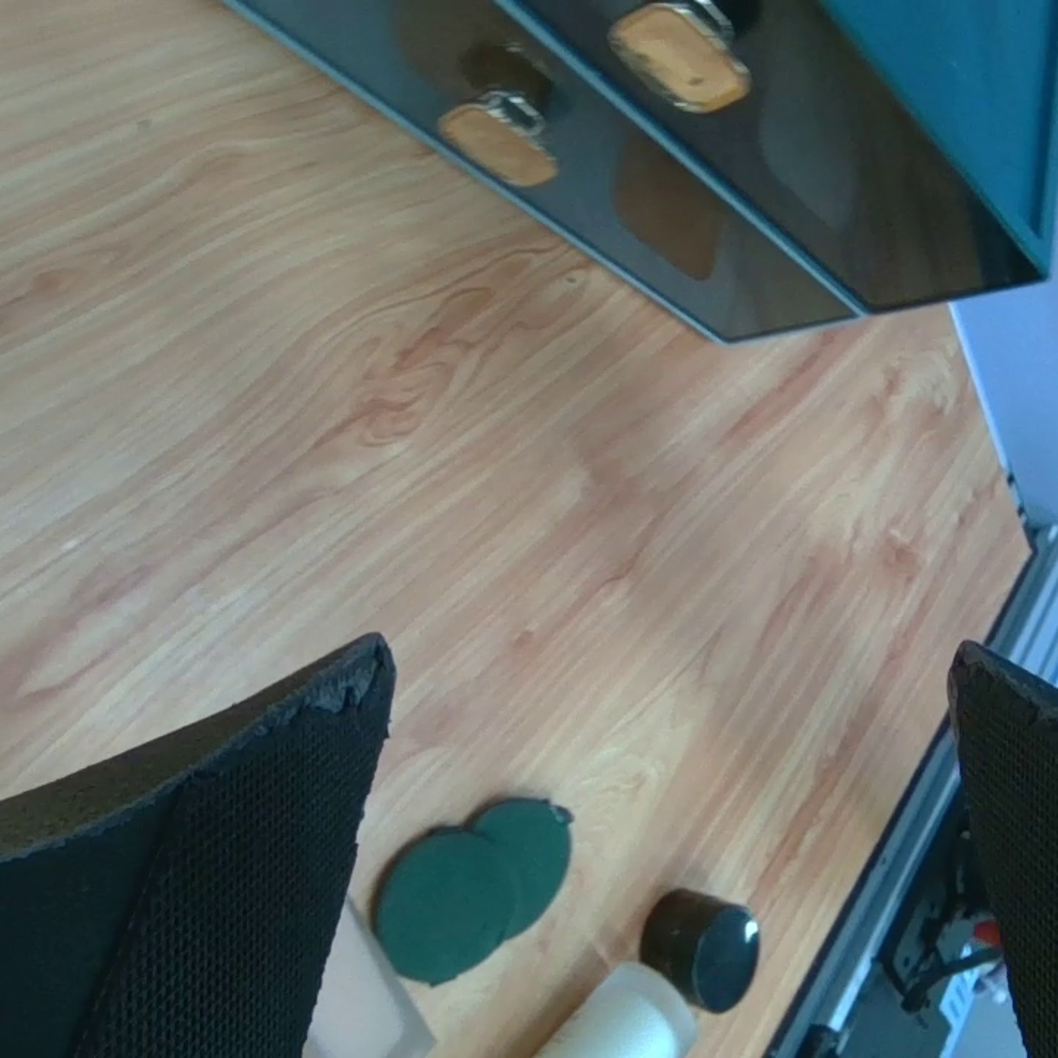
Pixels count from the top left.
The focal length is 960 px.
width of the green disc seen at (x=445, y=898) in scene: 2.0 inches.
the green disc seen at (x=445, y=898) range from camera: 13.0 inches.
